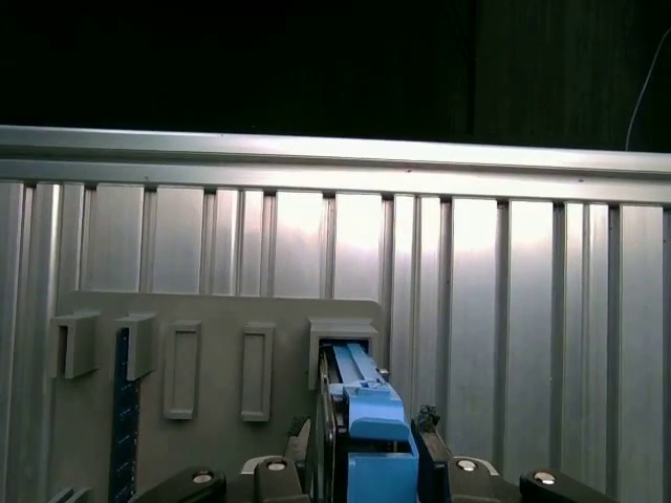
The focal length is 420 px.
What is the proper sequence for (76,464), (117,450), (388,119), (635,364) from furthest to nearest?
(388,119) > (635,364) > (76,464) > (117,450)

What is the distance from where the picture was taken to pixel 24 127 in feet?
0.882

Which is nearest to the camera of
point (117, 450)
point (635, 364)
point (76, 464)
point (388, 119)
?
point (117, 450)

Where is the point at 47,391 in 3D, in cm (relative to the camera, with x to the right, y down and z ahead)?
(-18.6, 8.7, 26.5)

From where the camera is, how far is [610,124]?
1116mm

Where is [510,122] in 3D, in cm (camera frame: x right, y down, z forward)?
(46.6, -35.9, 110.2)

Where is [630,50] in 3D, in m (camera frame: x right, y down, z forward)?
(0.808, -0.564, 1.124)

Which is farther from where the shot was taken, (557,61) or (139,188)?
(557,61)

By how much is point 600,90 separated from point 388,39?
1.950ft

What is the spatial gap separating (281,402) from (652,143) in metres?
1.308

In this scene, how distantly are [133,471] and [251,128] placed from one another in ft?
3.110

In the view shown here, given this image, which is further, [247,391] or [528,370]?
[528,370]

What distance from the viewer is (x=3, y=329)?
0.265 meters

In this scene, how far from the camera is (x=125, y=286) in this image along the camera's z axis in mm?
269

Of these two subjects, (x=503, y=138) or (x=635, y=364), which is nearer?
(x=635, y=364)

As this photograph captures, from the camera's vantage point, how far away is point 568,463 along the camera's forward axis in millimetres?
277

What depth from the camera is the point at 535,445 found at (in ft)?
0.911

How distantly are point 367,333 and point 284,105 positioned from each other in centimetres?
96.0

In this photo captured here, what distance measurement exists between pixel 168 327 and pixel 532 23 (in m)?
1.268

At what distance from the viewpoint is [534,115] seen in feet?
3.628

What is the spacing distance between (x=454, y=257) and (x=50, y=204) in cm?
26.9

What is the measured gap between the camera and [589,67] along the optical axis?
1.118 metres

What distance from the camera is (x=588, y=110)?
1114 millimetres
